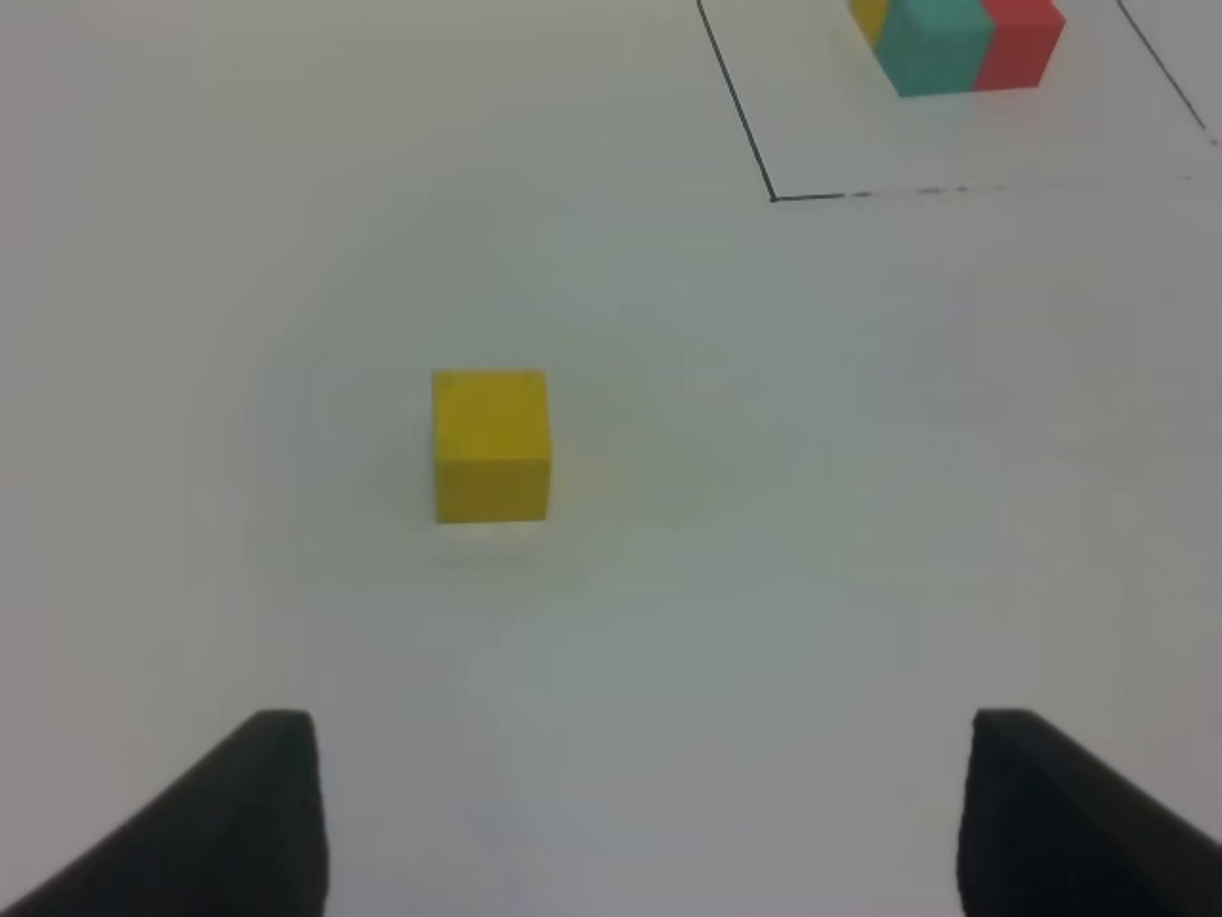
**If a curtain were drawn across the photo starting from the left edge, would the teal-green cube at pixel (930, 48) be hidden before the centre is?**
no

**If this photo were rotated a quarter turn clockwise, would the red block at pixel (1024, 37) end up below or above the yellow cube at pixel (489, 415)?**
below

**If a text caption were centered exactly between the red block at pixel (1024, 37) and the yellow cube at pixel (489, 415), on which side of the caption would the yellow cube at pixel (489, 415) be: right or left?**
left

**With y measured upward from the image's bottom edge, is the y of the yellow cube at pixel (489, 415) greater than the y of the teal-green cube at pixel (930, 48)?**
no

